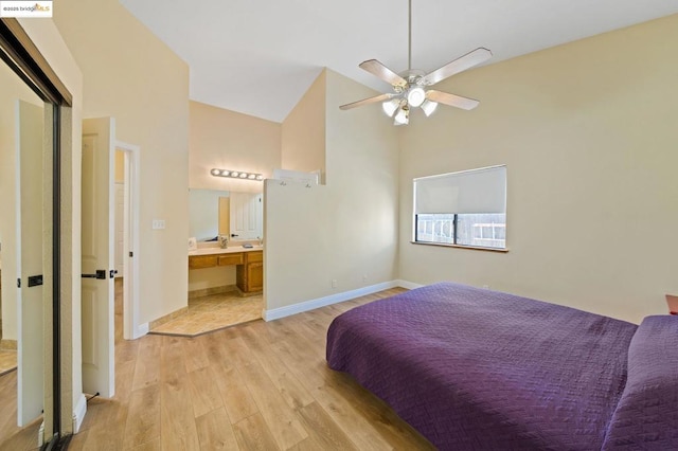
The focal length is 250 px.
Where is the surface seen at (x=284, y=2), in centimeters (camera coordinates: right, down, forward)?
(-54, -220, 246)

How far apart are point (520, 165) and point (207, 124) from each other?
192 inches

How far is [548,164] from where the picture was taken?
3.06 metres

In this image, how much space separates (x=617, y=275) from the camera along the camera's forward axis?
105 inches

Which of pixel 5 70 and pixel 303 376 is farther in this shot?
pixel 303 376

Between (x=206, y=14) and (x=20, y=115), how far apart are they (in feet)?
6.87

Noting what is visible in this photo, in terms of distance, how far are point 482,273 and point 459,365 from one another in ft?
8.97

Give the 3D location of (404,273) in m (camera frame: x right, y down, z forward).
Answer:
(1.22, 0.90, 4.67)

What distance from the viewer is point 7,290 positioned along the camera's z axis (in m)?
1.25

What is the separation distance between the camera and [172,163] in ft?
10.2

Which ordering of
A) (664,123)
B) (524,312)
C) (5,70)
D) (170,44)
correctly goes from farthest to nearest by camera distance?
(170,44) > (664,123) > (524,312) > (5,70)

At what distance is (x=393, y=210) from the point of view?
466cm

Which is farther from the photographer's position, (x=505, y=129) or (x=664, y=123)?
(x=505, y=129)

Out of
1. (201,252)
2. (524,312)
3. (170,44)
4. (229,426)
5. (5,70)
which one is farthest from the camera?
(201,252)

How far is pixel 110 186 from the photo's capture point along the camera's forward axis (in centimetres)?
173

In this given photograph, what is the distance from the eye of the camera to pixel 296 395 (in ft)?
6.15

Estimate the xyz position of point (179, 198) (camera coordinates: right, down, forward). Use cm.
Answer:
(-205, -35, 320)

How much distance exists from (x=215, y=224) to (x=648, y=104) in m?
5.76

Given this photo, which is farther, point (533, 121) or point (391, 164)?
point (391, 164)

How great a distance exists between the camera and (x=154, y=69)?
113 inches

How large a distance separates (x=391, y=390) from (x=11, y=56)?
7.93ft

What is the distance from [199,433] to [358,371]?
1.06 meters

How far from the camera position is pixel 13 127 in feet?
4.08
